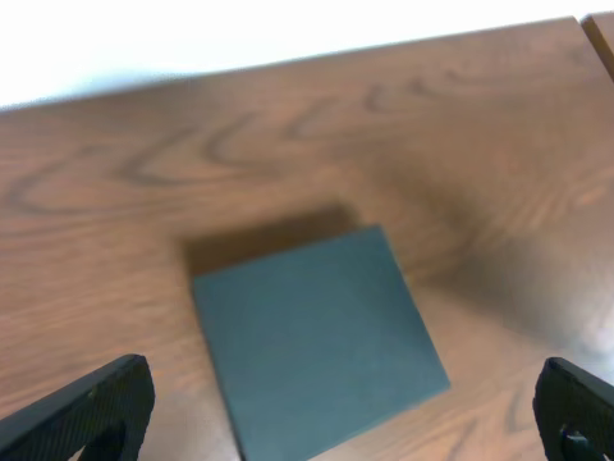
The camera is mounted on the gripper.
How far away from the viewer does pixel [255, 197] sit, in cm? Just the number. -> 51.7
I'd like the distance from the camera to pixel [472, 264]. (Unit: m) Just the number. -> 0.566
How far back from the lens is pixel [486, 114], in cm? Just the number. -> 65.7
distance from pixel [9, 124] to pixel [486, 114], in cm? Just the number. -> 64.7
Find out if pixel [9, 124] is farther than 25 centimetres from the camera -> Yes.
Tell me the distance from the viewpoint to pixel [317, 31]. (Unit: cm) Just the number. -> 56.1
